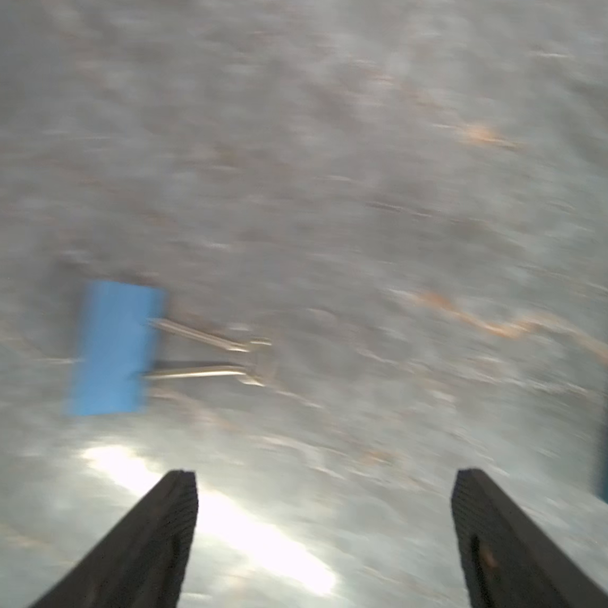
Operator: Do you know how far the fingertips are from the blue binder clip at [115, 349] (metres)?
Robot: 0.105 m
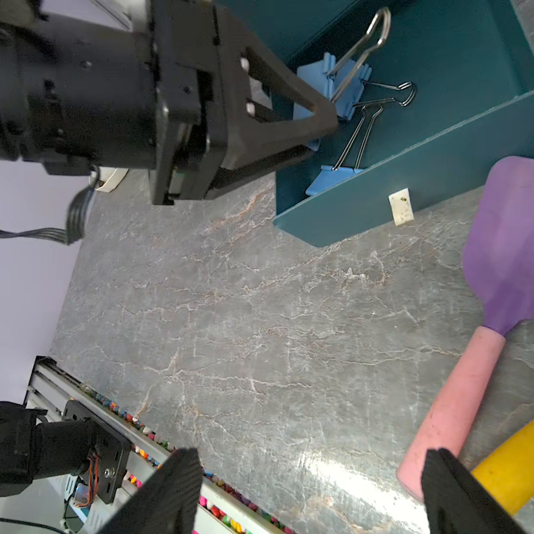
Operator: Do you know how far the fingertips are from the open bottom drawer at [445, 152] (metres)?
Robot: 0.181 m
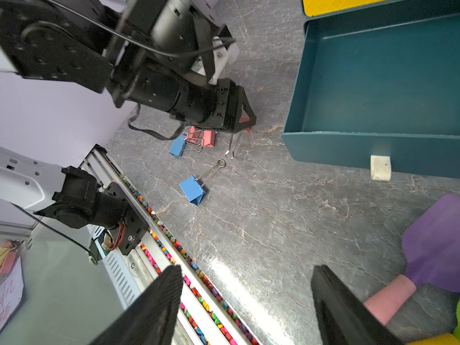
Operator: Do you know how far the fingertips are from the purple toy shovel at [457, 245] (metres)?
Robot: 0.254 m
